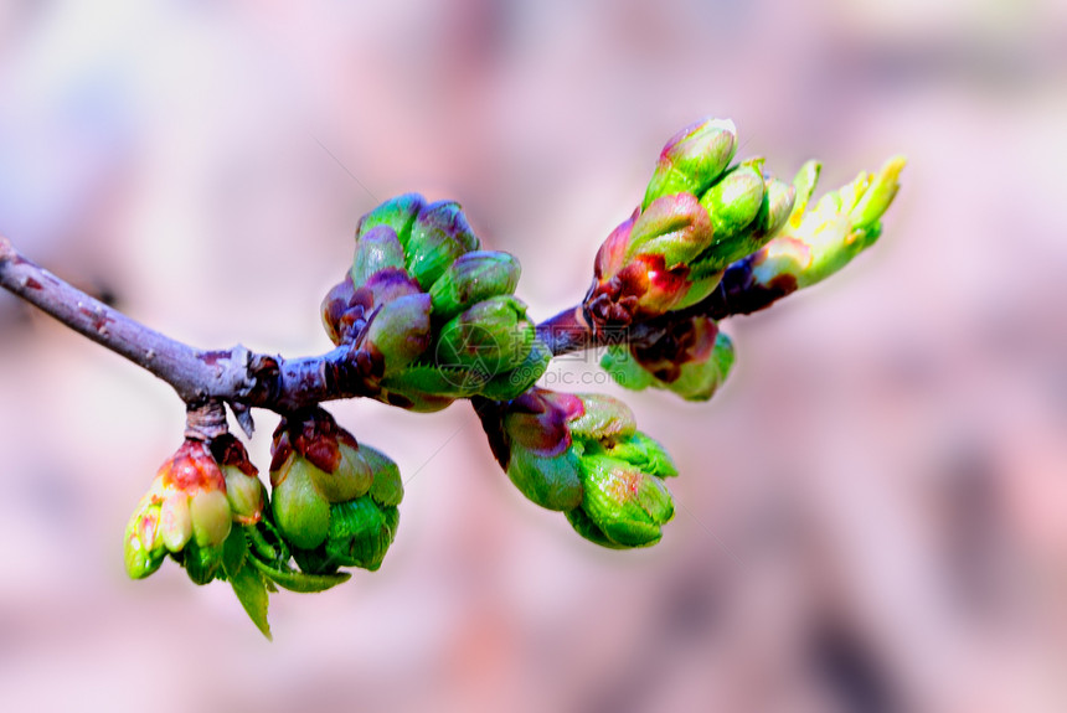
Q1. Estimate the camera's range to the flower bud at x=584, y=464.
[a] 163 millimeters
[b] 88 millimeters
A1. [b] 88 millimeters

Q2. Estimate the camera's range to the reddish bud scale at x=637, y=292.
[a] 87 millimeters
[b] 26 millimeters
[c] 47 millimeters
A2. [a] 87 millimeters

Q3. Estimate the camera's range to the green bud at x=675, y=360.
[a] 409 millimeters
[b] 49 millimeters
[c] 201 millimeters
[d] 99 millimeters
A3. [d] 99 millimeters

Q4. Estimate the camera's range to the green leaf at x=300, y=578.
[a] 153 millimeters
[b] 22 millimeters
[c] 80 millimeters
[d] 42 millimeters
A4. [c] 80 millimeters

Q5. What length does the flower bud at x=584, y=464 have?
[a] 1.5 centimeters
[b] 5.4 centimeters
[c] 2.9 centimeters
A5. [a] 1.5 centimeters

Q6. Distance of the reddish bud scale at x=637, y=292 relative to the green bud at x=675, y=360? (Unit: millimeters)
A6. 14 millimeters

